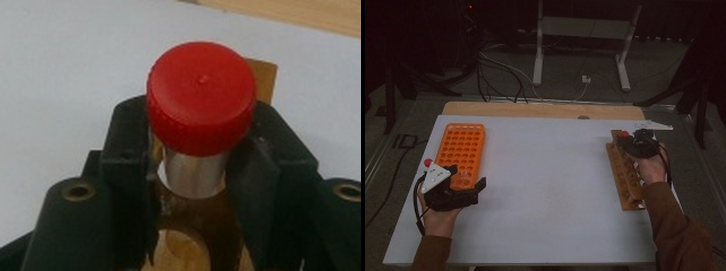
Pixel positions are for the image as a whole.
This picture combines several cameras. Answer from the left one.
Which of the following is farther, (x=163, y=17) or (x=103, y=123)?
(x=163, y=17)

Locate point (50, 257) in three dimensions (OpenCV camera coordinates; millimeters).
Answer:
(-19, 17, 57)

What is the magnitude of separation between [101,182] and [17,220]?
0.462 feet

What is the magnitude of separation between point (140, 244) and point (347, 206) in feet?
0.130

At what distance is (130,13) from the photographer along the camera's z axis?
27.8 centimetres

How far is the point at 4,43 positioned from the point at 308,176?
245 mm

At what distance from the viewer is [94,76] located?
0.807ft

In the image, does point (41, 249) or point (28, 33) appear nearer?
point (41, 249)

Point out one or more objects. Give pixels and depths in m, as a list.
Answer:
- red cap (202, 99): 0.077 m

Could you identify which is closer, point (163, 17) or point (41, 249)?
point (41, 249)

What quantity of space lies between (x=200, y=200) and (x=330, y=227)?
4.3 centimetres

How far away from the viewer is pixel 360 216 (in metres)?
0.067

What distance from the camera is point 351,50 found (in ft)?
0.850

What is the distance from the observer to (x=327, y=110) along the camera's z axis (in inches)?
9.18

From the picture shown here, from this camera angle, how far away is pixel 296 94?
0.239 meters

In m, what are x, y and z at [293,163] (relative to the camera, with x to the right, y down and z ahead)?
(0.021, 0.005, 0.075)

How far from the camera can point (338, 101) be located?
237mm

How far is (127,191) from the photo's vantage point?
0.077m
